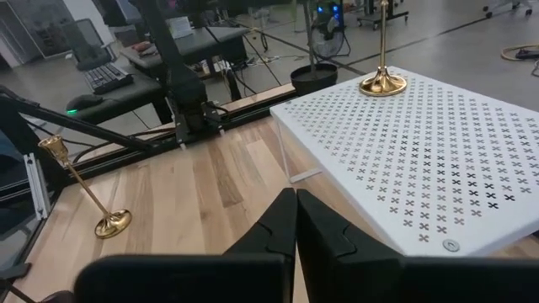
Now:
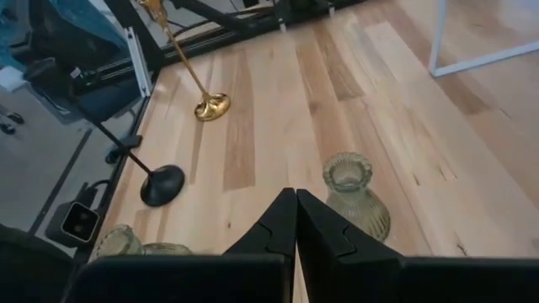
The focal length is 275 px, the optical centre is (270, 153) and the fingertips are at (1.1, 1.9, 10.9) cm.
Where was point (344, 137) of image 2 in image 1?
[227, 241]
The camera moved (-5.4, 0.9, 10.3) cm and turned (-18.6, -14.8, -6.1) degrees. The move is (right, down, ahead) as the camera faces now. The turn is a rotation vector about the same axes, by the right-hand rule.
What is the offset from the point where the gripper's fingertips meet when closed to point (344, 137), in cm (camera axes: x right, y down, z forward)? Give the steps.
In image 1: (227, 241)
Lens distortion: small
Without the rotation = (227, 241) rotated by (18.6, 14.8, 6.1) degrees = (295, 147)
Shift in x = 295 - 344 = -49 px
Pixels from centre = 295 - 270 = 25 px
Depth = (focal length * move right - pixels from centre * move ahead) / shift = (275 * (-5.4) - 25 * 10.3) / (-49) = (-1485 - 257.5) / (-49) = -1742.5 / (-49) = 35.6 cm
Right of the camera ~ 9.7 cm
Down from the camera ~ -2.0 cm
Offset = (right, down, depth) - fingertips = (9.7, -2.0, 35.6) - (1.1, 1.9, 10.9) = (8.6, -3.9, 24.7) cm
Would closing now pinch that exact spot? no
